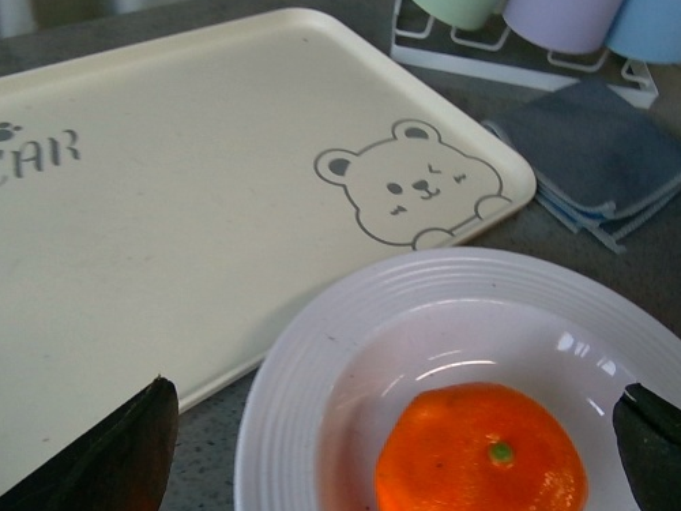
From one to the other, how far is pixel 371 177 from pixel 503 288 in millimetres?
125

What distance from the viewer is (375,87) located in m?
0.42

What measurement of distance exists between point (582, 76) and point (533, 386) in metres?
0.32

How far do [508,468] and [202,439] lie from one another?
12.6cm

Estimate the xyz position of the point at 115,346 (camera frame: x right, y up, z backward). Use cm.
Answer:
(-10.4, -4.2, -24.9)

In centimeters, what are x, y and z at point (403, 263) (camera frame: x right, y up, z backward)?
(3.0, -0.4, -25.8)

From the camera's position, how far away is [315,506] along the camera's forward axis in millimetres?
184

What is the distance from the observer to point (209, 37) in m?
0.43

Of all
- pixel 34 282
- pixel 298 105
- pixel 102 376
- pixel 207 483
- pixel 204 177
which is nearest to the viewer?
pixel 207 483

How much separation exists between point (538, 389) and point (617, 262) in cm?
12.4

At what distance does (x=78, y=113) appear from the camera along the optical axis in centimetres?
35.7

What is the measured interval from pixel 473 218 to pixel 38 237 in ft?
0.81

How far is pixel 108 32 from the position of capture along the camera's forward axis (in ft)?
1.43

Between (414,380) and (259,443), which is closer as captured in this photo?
(259,443)

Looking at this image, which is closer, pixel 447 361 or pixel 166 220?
pixel 447 361

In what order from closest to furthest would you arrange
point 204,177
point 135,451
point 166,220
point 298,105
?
point 135,451 → point 166,220 → point 204,177 → point 298,105

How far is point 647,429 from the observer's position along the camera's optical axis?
3.54 inches

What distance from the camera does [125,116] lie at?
362 mm

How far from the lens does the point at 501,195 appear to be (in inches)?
13.92

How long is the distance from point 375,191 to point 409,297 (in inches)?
4.32

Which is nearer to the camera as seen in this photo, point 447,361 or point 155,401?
point 155,401

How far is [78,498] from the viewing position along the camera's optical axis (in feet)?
0.23

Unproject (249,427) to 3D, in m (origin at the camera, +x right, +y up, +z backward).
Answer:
(-0.033, -0.063, -0.196)
